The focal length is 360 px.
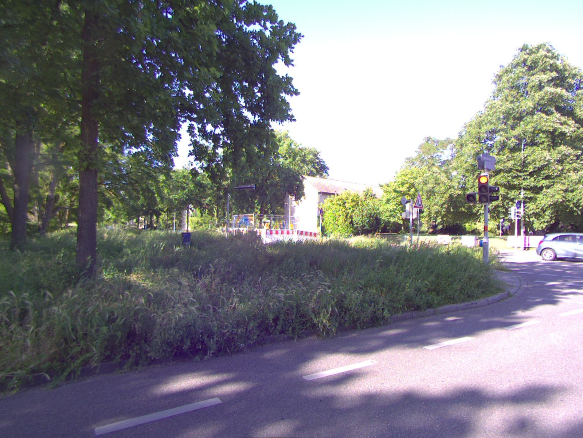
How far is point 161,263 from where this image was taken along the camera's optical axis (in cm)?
818

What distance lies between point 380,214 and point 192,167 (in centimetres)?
3600

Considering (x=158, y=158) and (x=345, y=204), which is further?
(x=345, y=204)

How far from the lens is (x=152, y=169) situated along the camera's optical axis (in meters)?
31.0

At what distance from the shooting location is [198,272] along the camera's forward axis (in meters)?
6.90

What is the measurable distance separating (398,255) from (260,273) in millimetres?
3440

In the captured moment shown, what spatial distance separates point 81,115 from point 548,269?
1538 centimetres

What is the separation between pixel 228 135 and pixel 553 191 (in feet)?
90.8

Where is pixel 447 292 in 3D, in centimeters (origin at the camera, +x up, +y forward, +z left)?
(-144, 742, -316)

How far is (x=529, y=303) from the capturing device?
24.5 feet

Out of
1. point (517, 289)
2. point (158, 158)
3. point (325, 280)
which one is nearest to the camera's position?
point (325, 280)

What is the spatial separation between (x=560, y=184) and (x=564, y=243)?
9810mm

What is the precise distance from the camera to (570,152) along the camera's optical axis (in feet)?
93.9

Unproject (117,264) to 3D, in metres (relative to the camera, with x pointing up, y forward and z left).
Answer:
(-0.87, 7.07, 3.51)

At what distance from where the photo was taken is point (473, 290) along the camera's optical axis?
7.94 m

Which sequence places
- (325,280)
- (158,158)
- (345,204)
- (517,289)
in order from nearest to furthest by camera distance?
(325,280)
(517,289)
(158,158)
(345,204)

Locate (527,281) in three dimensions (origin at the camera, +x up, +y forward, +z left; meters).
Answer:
(-1.74, 10.57, -6.77)

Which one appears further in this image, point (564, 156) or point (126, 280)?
point (564, 156)

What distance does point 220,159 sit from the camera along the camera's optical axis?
7.75 metres

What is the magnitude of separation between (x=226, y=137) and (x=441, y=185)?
29099 mm

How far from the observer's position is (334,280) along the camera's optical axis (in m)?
6.34

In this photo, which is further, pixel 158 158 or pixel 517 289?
pixel 158 158

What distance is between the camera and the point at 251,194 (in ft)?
109
